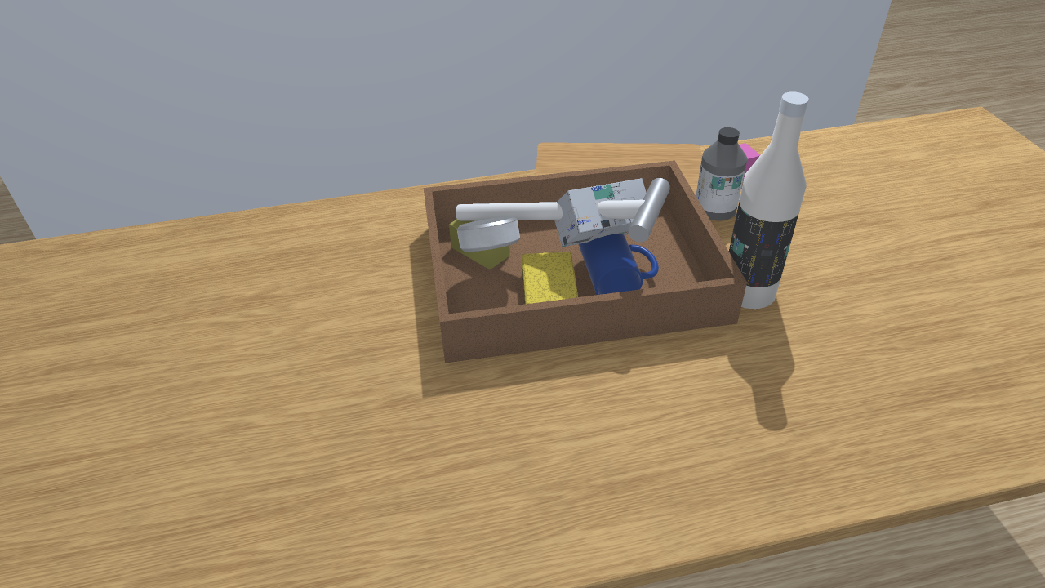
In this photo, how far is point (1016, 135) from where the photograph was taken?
4.533 feet

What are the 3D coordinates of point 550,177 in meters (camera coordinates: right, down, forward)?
(0.044, -0.181, 1.171)

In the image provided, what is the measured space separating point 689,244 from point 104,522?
84.4 cm

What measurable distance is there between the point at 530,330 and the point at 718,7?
993 millimetres

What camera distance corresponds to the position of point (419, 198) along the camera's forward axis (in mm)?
1270

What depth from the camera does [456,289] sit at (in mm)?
1089

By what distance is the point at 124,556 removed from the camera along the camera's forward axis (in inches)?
31.23

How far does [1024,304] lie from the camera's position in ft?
3.447

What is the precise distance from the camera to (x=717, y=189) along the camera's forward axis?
116.7 cm

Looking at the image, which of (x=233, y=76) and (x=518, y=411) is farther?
(x=233, y=76)

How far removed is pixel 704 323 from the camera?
101.9cm

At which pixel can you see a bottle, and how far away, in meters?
(722,175), 1.149 meters

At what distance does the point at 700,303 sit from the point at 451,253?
38.5cm

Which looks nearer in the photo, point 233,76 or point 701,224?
point 701,224

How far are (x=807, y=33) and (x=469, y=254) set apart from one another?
1047 millimetres

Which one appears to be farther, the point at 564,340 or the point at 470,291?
the point at 470,291

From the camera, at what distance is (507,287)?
109.1 centimetres

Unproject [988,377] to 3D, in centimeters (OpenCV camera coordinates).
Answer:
(58.8, 10.6, 95.3)
